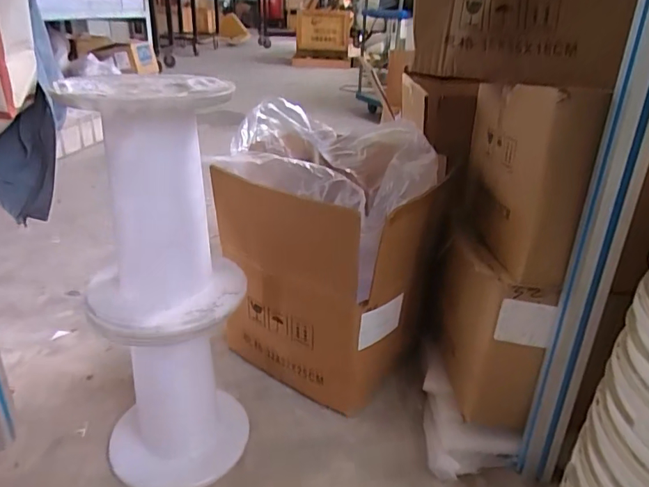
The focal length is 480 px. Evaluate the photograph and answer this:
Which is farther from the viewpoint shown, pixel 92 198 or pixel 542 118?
pixel 92 198

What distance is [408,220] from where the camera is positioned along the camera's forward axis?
75.9cm

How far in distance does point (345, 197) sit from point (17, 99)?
18.68 inches

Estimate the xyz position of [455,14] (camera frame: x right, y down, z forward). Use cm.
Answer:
(20.8, -36.5, 77.3)

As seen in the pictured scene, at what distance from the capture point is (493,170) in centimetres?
80.9

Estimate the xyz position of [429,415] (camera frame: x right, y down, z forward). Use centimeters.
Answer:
(18.8, 30.8, 86.4)

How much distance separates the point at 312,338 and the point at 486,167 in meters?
0.428

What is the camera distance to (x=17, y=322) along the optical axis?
1120 mm

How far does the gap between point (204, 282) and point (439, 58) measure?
526mm

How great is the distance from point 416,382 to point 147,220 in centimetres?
63.0

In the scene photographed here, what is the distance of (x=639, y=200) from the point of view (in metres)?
0.592

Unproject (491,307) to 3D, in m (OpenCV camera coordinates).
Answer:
(0.252, 0.096, 0.728)

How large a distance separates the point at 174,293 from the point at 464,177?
0.607 m

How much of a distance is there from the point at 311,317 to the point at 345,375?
0.389 feet

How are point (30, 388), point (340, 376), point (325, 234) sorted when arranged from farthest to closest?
point (30, 388), point (340, 376), point (325, 234)

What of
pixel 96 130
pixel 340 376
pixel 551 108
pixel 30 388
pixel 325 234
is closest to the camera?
pixel 551 108

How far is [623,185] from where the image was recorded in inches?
23.08

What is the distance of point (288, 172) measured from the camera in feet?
2.650

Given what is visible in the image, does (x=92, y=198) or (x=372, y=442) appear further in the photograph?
(x=92, y=198)

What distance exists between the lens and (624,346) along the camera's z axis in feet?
1.868

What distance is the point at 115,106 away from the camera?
503 mm

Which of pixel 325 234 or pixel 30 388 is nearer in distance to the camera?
pixel 325 234

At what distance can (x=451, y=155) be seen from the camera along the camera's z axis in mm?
1035
